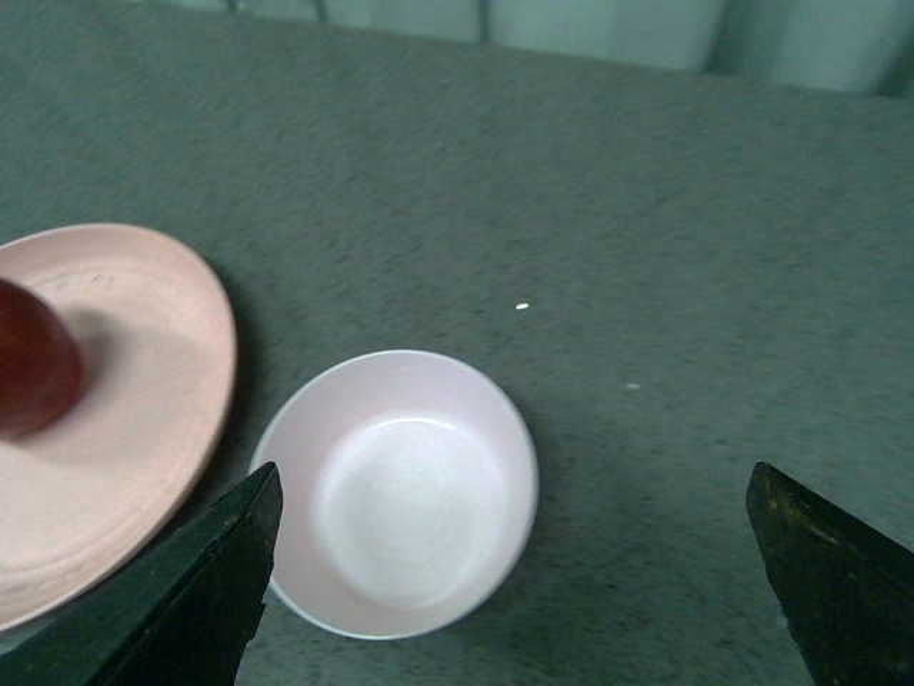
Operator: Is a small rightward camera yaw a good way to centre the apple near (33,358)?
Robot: no
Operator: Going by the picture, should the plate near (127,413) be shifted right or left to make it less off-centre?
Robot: right
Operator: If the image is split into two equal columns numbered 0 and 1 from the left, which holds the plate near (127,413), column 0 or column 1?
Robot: column 0
